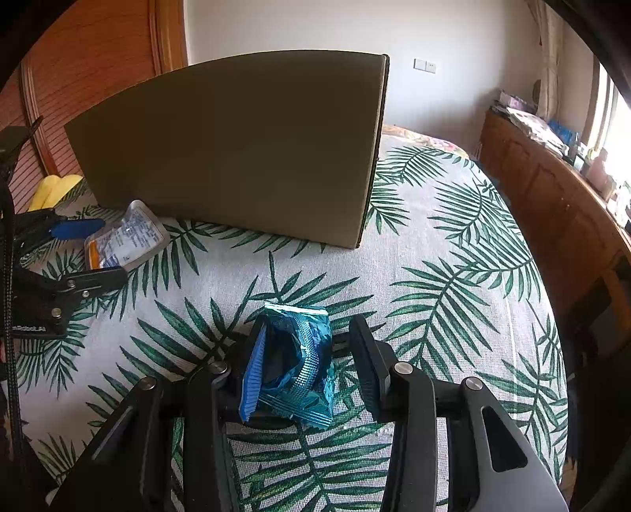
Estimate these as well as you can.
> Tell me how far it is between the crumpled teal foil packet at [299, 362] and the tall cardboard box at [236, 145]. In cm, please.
11.8 cm
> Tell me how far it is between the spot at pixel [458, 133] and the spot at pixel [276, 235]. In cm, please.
215.4 cm
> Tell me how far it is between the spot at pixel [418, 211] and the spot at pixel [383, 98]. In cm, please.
13.1 cm
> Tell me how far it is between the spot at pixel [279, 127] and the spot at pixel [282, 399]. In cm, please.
12.8 cm
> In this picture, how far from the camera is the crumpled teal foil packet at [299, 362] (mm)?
97 mm
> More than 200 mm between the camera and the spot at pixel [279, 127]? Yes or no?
no
